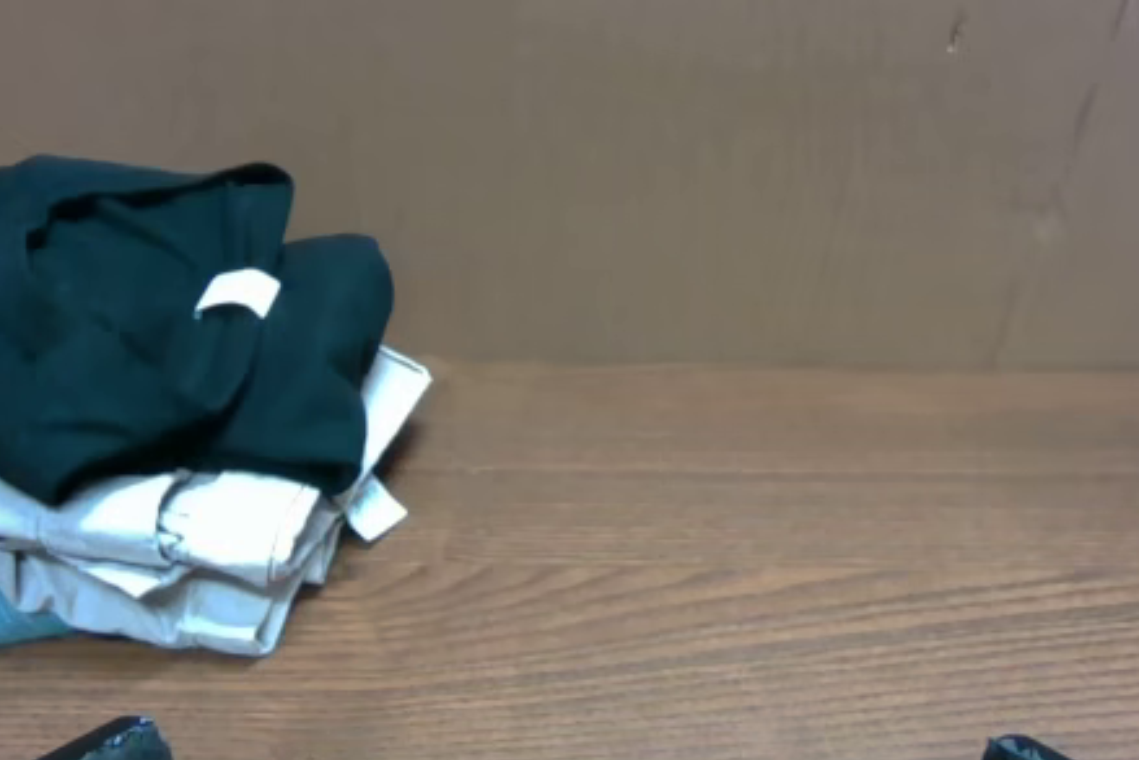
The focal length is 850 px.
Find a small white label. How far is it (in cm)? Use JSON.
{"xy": [245, 286], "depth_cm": 38.6}
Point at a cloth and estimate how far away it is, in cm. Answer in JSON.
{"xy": [37, 361], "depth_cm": 29.8}
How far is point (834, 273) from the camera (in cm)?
58.8
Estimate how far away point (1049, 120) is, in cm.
53.6
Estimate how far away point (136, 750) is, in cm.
8.9
